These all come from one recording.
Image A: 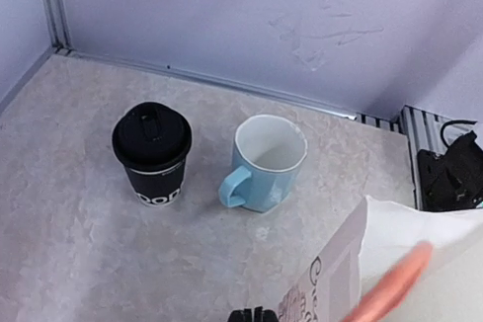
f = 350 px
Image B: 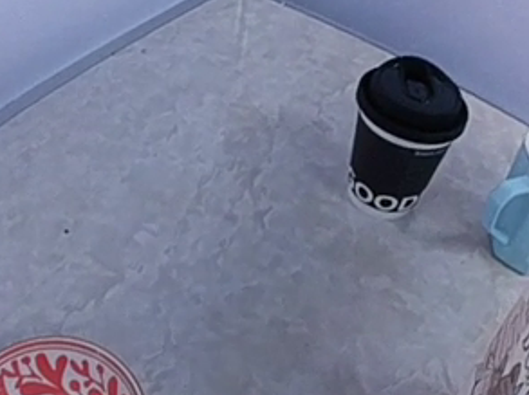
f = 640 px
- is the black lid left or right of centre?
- Right
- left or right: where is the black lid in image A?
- Left
